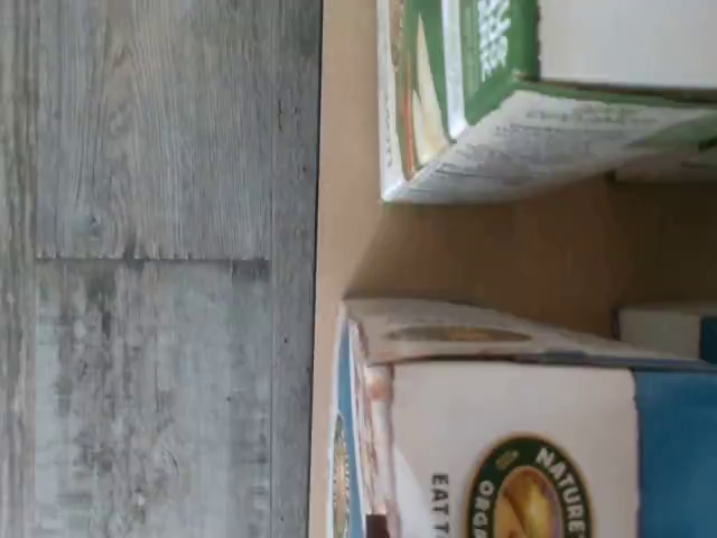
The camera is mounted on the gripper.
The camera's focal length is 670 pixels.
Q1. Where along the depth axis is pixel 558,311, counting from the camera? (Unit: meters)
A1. About 0.319 meters from the camera.

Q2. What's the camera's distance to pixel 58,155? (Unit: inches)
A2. Roughly 15.2 inches.

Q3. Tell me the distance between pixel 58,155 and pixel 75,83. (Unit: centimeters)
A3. ~4.2 centimeters

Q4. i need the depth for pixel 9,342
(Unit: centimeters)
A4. Roughly 38.4 centimeters from the viewpoint.

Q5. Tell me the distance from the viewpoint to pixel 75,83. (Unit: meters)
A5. It's about 0.386 meters away.

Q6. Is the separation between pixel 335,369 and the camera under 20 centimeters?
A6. No

